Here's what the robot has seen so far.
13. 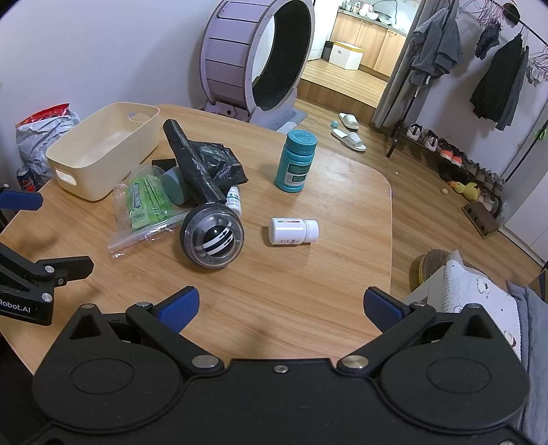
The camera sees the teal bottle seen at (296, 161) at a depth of 35 cm.
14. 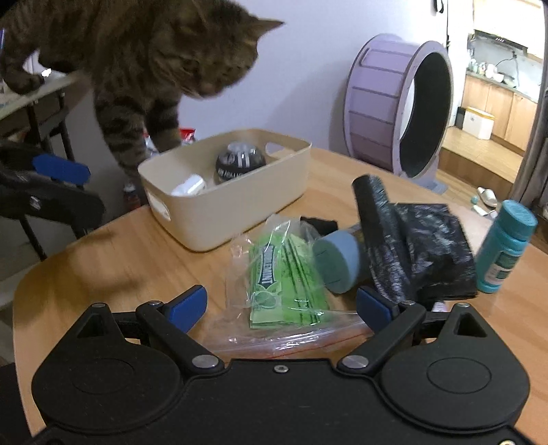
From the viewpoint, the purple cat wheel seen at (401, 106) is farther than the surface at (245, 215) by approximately 58 cm.
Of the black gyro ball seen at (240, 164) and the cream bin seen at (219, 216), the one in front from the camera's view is the cream bin.
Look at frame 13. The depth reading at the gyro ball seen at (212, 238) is 25 cm.
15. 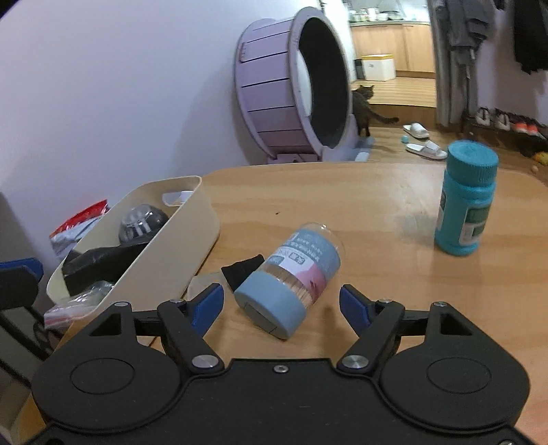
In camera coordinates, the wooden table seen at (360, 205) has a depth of 27 cm.
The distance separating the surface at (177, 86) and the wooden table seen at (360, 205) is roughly 92 cm.
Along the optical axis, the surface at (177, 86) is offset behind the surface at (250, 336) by 66 cm.
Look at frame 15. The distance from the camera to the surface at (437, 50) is 114 cm.
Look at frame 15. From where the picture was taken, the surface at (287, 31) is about 80 cm away.
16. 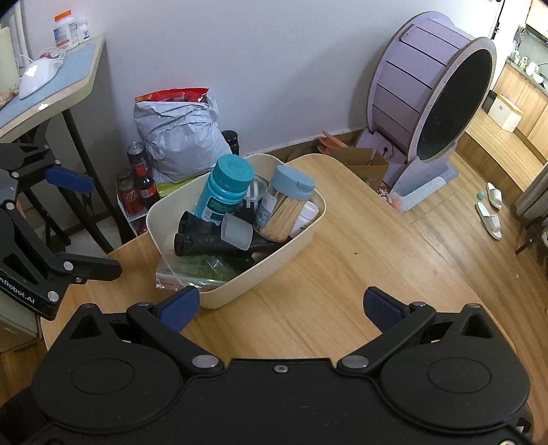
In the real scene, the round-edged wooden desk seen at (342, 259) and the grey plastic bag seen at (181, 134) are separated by 57 cm, point to point.
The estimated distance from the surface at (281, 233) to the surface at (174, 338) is 24 cm.
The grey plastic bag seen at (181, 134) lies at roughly 65 cm from the camera.
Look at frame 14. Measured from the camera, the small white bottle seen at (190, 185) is 31 cm away.
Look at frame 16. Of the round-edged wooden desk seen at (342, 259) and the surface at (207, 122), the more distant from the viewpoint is the surface at (207, 122).
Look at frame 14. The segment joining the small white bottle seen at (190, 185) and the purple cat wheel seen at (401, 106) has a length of 90 cm.
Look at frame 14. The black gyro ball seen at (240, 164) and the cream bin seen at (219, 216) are 12 cm apart.
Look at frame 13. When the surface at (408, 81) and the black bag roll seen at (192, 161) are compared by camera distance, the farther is the surface at (408, 81).
